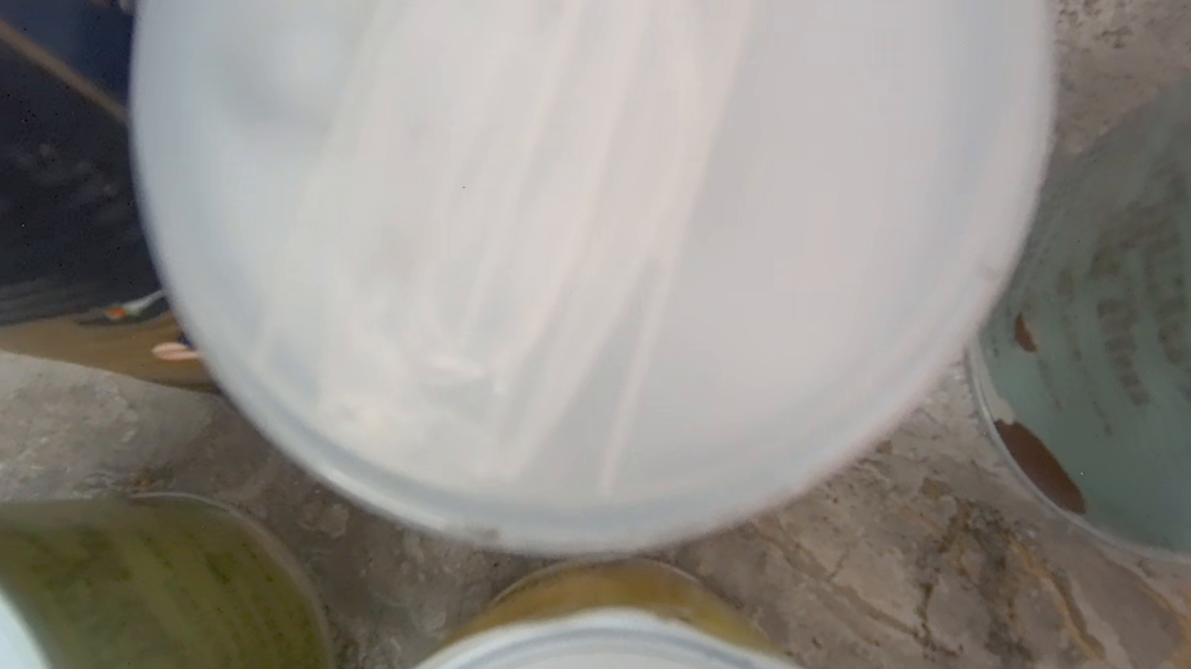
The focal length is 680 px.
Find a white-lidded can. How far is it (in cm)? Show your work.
Location: (594, 58)
Edges: (139, 163), (1040, 163)
Span in pixels = 1040 - 139 = 901 px
Actual span ≈ 6.9 cm
Distance from the camera = focal length · actual span / span in pixels = 680 · 6.9 / 901 = 5.2 cm
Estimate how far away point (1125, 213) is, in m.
0.088
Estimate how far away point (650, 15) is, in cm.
5.2
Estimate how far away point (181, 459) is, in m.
0.141
